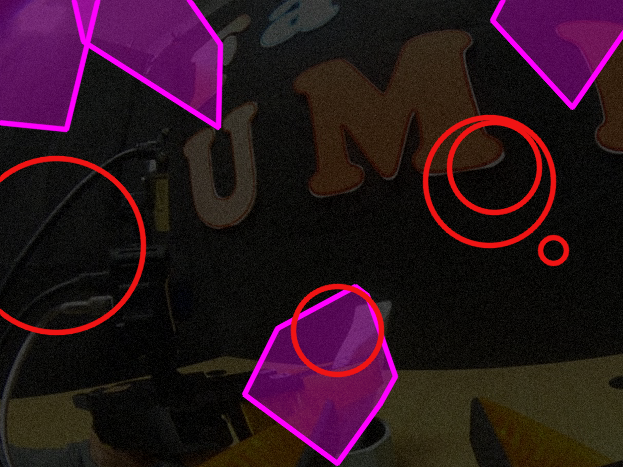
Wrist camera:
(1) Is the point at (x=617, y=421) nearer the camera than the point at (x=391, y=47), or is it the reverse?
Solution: the point at (x=617, y=421)
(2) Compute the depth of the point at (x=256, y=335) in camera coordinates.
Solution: about 81.7 cm
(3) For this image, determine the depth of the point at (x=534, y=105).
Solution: about 40.5 cm
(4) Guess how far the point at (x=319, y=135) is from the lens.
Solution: about 63.1 cm
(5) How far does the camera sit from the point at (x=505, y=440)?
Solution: about 8.1 cm
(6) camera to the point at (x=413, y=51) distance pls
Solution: about 50.2 cm
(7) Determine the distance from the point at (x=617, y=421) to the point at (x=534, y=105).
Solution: about 52.1 cm
